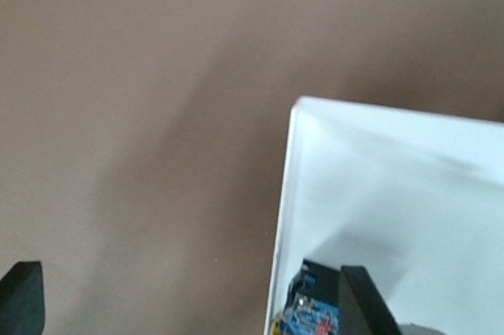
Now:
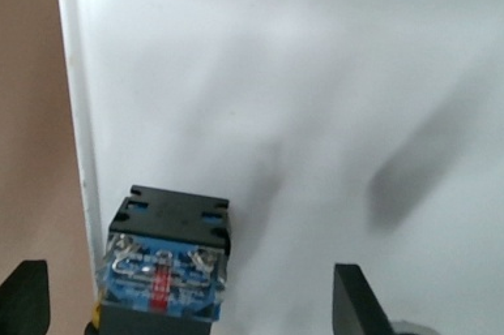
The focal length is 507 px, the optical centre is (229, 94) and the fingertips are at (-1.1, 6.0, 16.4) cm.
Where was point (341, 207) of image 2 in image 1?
[444, 297]
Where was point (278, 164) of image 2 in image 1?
[402, 264]
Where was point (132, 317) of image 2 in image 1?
out of view
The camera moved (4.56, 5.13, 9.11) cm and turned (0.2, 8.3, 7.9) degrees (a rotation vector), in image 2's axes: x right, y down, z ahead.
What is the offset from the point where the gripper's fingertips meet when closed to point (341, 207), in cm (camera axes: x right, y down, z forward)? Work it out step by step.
Match in image 1: (444, 297)
Lens distortion: small
Corrected for the turn = (444, 297) rotated by (-0.2, -8.3, -7.9) degrees = (386, 263)
Disparity in y = 263 - 207 = 56 px
Pixels from centre = 263 - 94 = 169 px
Depth = (focal length · move down - pixels from centre · move ahead) / disparity = (507 · 5.13 - 169 · 9.11) / 56 = (2600.91 - 1539.59) / 56 = 1061.32 / 56 = 19.0 cm
Right of the camera = (x - centre x) · depth / focal length = (341 - 229) · 19.0 / 507 = 4.2 cm
Down from the camera = (y - centre y) · depth / focal length = (207 - 94) · 19.0 / 507 = 4.2 cm
Offset = (right, down, depth) - fingertips = (4.2, 4.2, 19.0) - (-1.1, 6.0, 16.4) = (5.3, -1.8, 2.6) cm
Between the fingers? no
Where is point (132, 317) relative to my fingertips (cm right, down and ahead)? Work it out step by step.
Match in image 1: out of view, so can't triangulate
Depth ≈ 15.4 cm
Right of the camera = (x - centre x) · depth / focal length = (132 - 229) · 15.4 / 507 = -2.9 cm
Down from the camera = (y - centre y) · depth / focal length = (317 - 94) · 15.4 / 507 = 6.8 cm
Offset = (right, down, depth) - fingertips = (-2.9, 6.8, 15.4) - (-1.1, 6.0, 16.4) = (-1.8, 0.8, -1.0) cm
Between the fingers? yes
